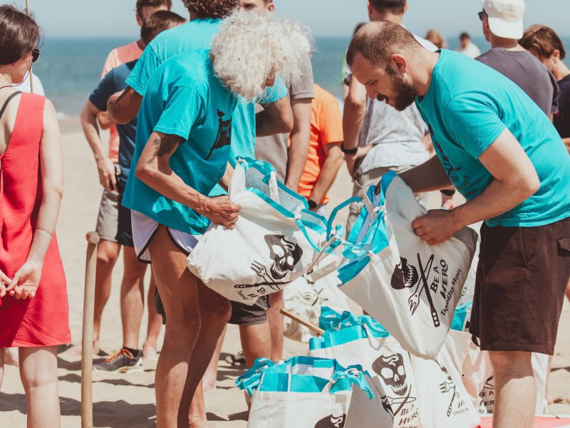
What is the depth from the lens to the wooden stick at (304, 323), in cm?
706.1
